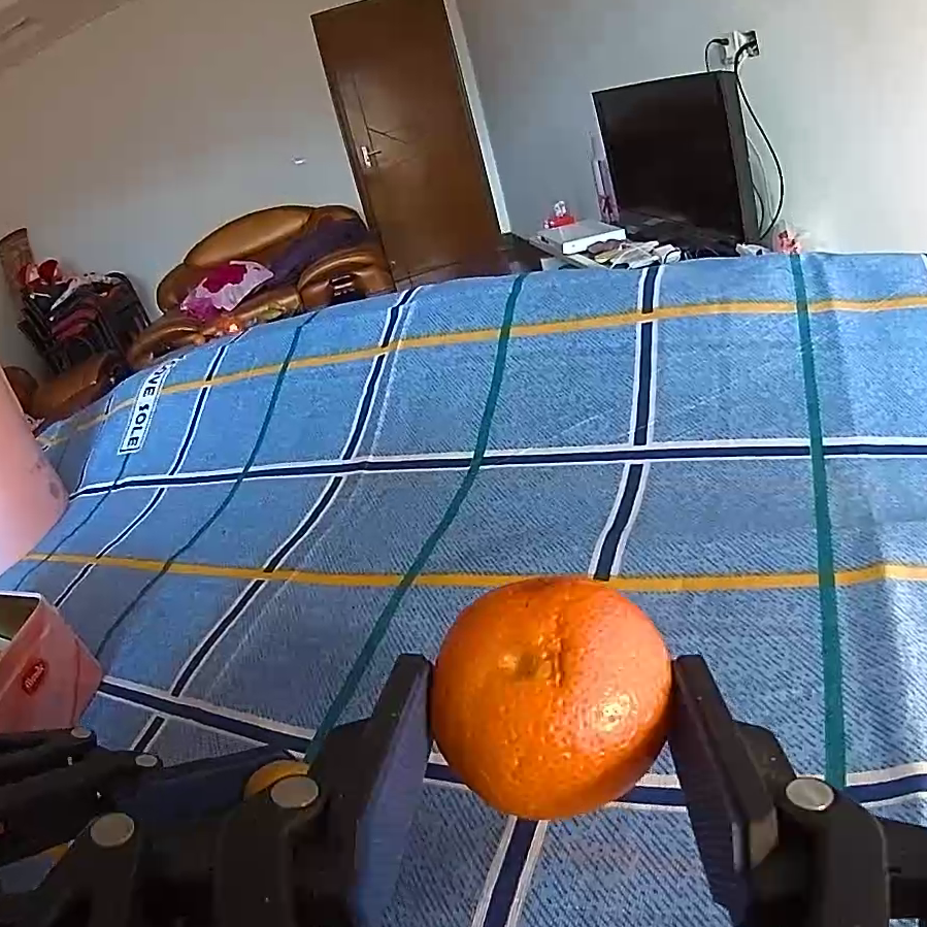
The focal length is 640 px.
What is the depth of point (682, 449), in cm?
27.1
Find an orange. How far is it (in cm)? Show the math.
Pixel: (552, 673)
Edges: (430, 698), (668, 698)
Apparent span = 668 - 430 = 238 px
True span ≈ 4.1 cm
Depth = focal length * true span / apparent span = 640 * 4.1 / 238 = 11.0 cm
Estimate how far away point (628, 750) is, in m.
0.10
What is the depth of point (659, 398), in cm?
28.8
